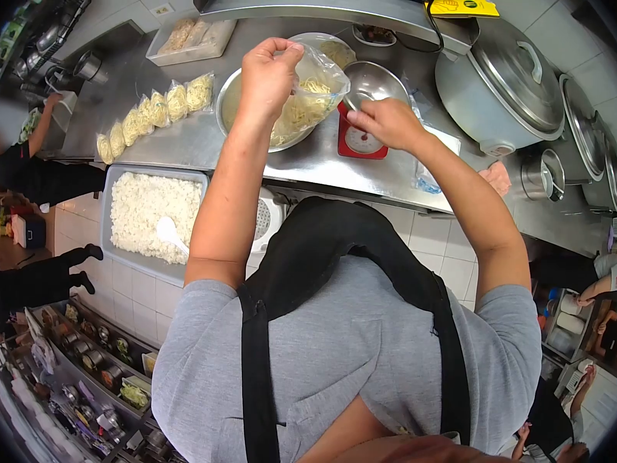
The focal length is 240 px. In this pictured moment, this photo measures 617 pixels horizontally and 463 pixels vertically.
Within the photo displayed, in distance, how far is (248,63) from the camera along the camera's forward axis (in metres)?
0.251

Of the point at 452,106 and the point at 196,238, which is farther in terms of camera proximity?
the point at 452,106

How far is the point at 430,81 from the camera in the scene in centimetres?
59.5

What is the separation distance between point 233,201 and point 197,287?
129 mm

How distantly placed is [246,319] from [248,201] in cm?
17.4

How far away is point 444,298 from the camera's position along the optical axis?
24.6cm

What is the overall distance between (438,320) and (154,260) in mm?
1066

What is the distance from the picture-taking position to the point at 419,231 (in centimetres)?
147.1

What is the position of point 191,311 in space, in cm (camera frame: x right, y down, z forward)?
(-14.1, 9.8, 25.1)

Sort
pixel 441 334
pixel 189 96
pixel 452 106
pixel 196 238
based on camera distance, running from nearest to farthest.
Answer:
pixel 441 334
pixel 196 238
pixel 452 106
pixel 189 96

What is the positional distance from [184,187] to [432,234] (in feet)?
4.944

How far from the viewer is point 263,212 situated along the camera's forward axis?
1055 mm

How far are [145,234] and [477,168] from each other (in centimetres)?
132.9

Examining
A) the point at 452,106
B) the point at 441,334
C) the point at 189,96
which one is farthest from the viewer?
the point at 189,96

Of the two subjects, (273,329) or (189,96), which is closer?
(273,329)

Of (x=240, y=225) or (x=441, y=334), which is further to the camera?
(x=240, y=225)

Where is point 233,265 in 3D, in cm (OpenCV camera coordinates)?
(-11.6, 5.4, 35.4)

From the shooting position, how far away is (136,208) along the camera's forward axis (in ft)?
2.837

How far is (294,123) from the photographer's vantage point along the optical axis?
39.3cm

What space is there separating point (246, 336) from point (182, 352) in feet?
0.238

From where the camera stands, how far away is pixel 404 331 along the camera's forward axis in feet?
0.689

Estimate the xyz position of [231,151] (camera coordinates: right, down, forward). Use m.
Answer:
(-0.101, -0.105, 0.289)

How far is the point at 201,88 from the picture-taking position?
1.975 ft
